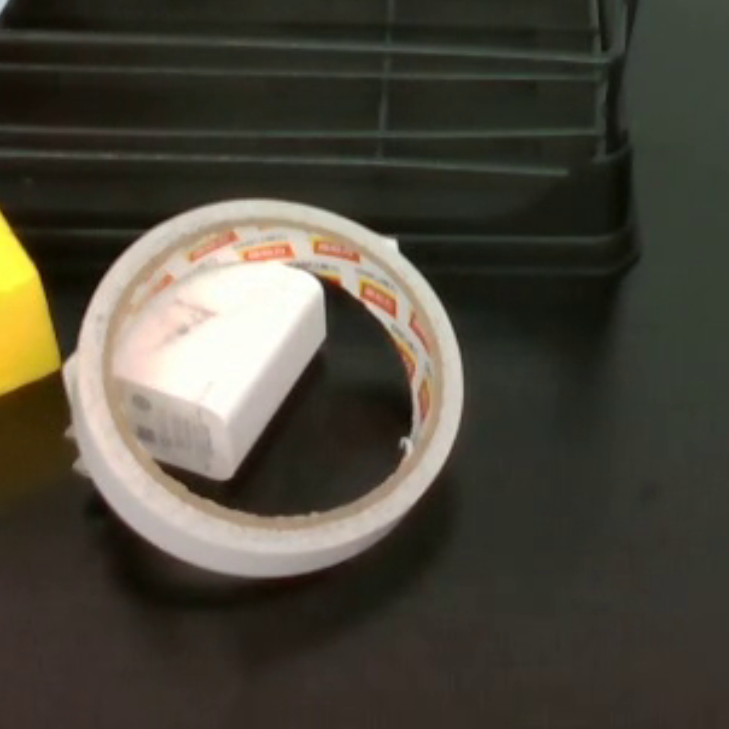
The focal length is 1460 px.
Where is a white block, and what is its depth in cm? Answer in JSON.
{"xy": [213, 370], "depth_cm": 36.6}
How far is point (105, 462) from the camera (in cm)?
33.7
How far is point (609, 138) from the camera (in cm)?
46.3
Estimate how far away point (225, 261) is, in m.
0.389
